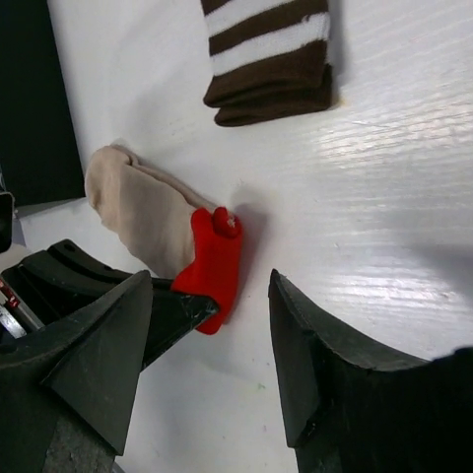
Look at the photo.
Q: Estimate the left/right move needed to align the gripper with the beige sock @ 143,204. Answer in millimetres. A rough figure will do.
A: 51 mm to the left
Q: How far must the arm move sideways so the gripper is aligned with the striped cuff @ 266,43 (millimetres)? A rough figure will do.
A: 24 mm to the right
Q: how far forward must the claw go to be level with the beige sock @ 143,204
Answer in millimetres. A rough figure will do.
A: 107 mm
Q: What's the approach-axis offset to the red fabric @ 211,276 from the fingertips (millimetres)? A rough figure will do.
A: 42 mm
